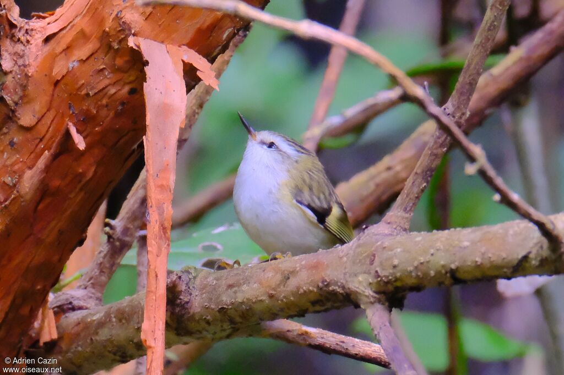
depth excess of the green leaf @ (438,343) over point (226,27) ... 22.7 cm
more distant of the bare woody stem @ (134,208) / point (432,259) ... The bare woody stem @ (134,208)
closer to camera (point (410,54) vs the small bird) ... The small bird
depth at point (250,313) ... 26.0 cm
spatial distance point (410,54) to the green leaf @ (438,343) ... 17.3 cm
